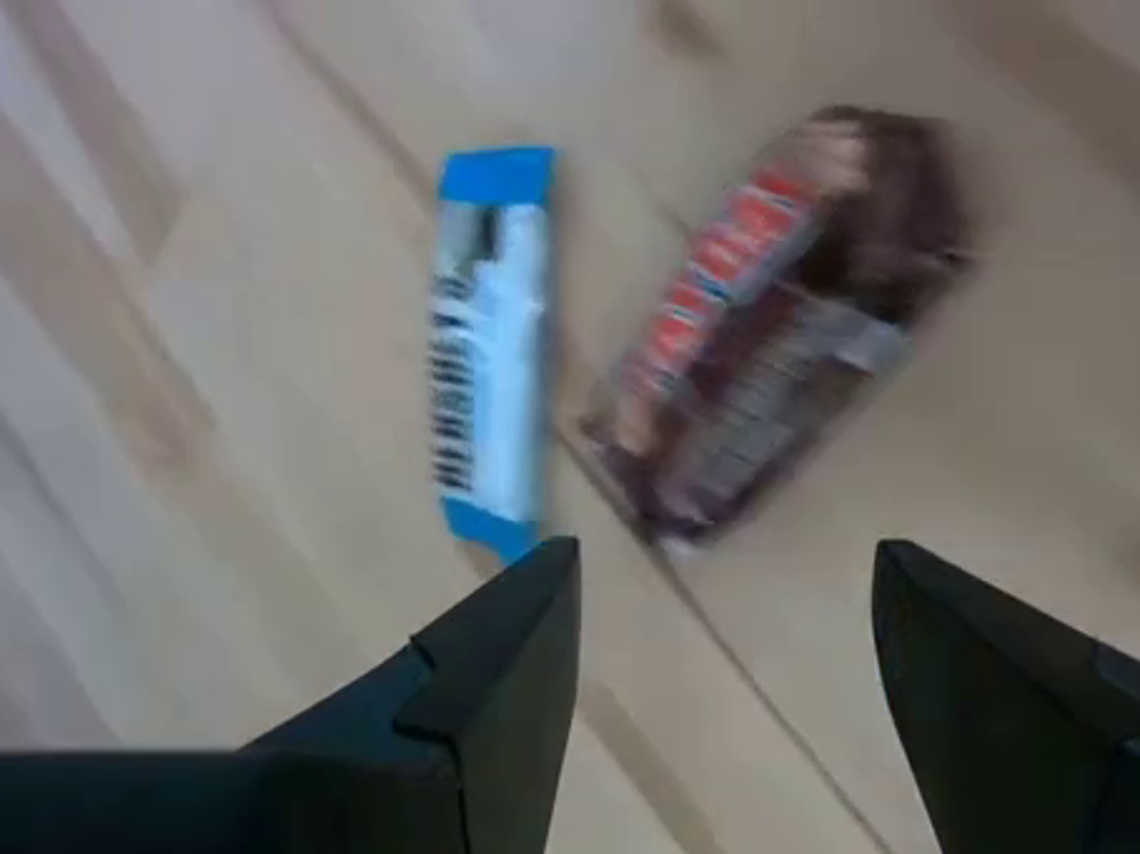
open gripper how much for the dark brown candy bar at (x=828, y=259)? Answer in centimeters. 4.1 cm.
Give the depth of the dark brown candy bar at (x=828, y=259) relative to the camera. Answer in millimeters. 143 mm.
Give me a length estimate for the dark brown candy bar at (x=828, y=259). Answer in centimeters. 9.1 cm.
